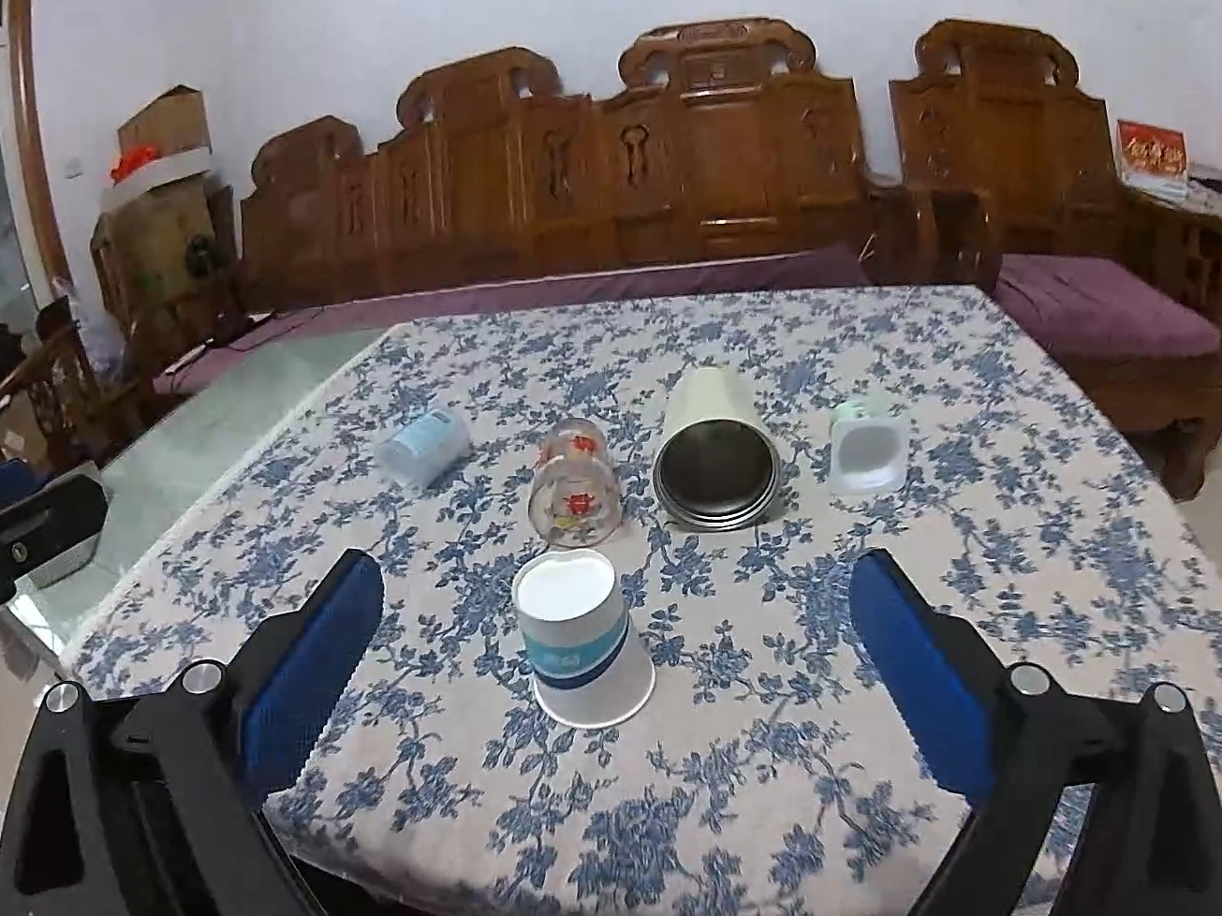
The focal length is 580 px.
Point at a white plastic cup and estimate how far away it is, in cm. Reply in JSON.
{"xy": [434, 438], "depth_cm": 50.5}
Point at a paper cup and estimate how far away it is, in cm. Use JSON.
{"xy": [584, 650], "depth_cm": 25.8}
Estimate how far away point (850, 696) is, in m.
0.267
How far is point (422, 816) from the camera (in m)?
0.232
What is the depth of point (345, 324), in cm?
149.2
